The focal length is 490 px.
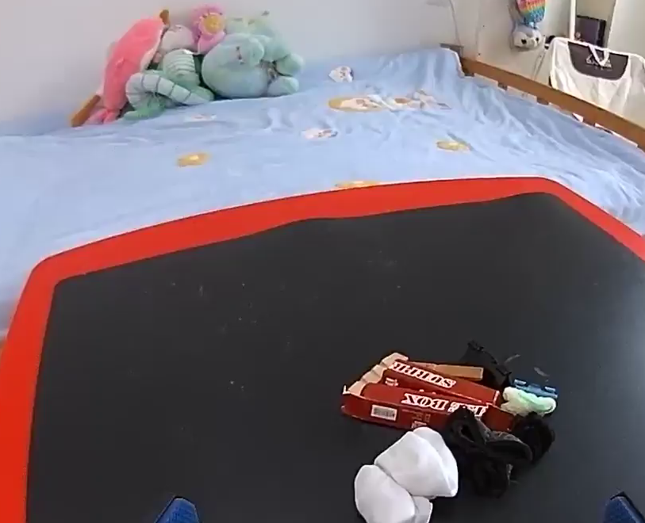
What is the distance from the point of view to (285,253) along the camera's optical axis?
489mm

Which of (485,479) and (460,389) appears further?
(460,389)

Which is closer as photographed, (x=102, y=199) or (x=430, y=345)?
(x=430, y=345)

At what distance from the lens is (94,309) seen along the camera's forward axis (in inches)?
16.82

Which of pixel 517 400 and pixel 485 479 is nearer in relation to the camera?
pixel 485 479

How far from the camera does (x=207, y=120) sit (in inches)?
46.60

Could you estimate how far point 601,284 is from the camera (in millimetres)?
441

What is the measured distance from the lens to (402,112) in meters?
1.216

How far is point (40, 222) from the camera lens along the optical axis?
2.472 ft

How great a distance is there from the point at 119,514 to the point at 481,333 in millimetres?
302

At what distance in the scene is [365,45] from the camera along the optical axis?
5.329 feet

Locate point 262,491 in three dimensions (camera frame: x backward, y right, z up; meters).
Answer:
(-0.263, -0.038, -0.133)

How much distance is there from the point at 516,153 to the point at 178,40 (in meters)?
1.022

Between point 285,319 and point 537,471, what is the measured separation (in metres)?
0.230

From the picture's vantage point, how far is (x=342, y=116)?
3.826ft

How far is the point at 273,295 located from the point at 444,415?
0.647ft

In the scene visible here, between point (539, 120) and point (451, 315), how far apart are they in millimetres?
999

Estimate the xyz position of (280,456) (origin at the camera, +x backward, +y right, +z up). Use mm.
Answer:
(-285, -28, -119)

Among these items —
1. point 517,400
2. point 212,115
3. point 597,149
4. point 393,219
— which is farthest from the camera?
point 212,115

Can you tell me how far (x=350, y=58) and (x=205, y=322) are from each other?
1.460 metres

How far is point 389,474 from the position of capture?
0.783ft

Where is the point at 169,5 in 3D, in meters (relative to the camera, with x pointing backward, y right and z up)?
(-1.372, -0.513, 0.846)

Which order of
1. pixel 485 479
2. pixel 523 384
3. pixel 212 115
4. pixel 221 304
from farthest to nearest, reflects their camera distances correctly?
pixel 212 115, pixel 221 304, pixel 523 384, pixel 485 479
